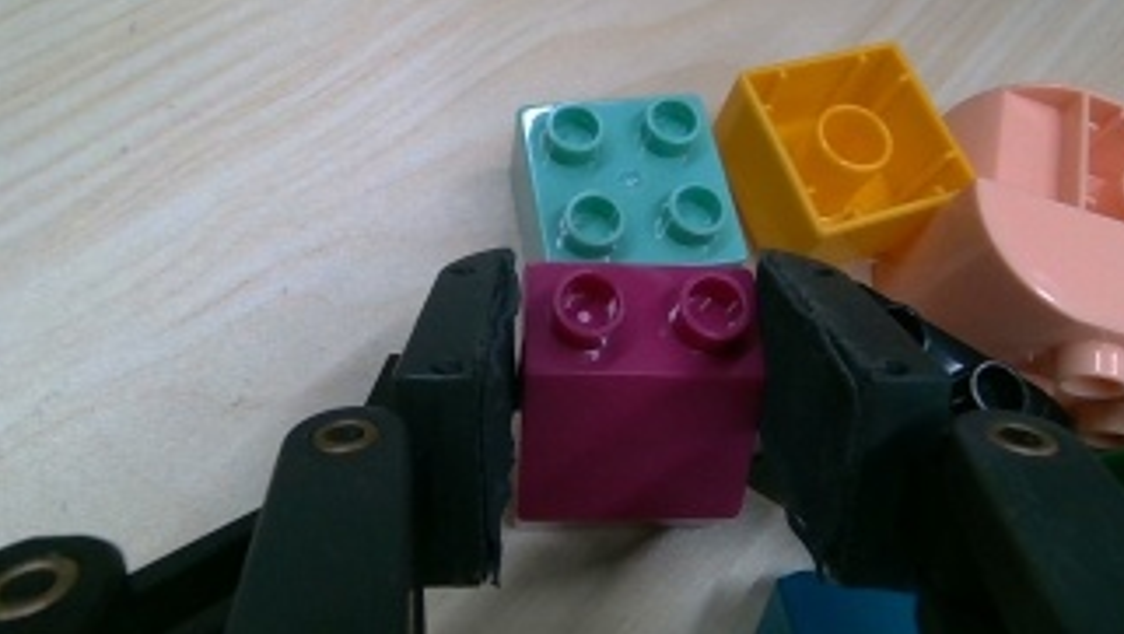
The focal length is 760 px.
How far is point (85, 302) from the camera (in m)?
0.121
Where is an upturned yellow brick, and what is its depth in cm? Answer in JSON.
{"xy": [842, 152], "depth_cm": 13.0}
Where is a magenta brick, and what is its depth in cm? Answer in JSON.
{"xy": [635, 390], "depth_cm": 8.4}
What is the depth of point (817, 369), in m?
0.076
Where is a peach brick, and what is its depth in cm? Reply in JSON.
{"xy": [1115, 253], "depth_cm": 11.0}
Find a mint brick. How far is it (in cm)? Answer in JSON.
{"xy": [628, 180], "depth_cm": 11.9}
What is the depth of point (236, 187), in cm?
13.2
